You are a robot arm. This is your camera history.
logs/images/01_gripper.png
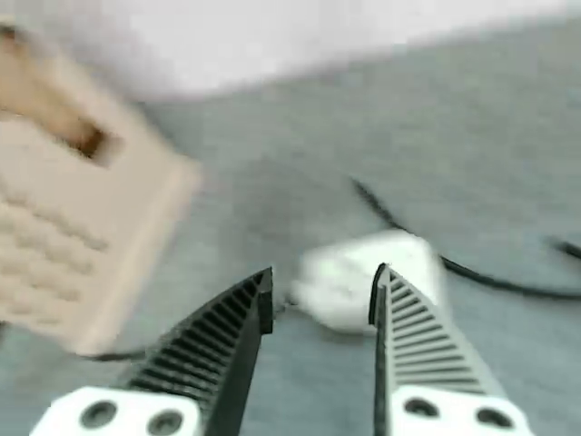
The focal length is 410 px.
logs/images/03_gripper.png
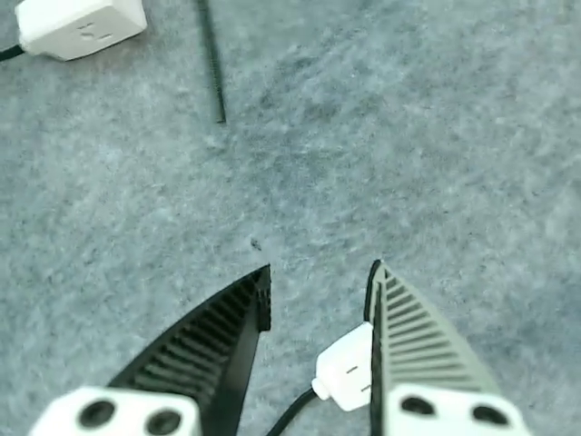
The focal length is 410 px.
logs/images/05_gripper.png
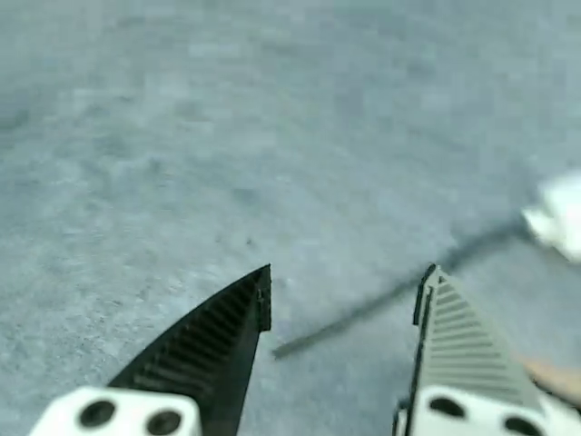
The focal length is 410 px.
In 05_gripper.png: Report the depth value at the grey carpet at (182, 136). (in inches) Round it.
It's roughly 7 inches from the lens.
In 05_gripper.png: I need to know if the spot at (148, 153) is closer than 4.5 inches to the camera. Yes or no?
No
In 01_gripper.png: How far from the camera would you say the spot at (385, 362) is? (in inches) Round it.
3 inches.
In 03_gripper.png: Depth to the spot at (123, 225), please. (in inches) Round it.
Somewhere near 8 inches.
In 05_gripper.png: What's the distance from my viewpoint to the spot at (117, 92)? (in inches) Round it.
Approximately 7 inches.
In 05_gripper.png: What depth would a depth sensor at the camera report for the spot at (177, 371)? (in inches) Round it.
It's 3 inches away.
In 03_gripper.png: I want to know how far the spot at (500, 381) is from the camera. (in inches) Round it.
It's 8 inches away.
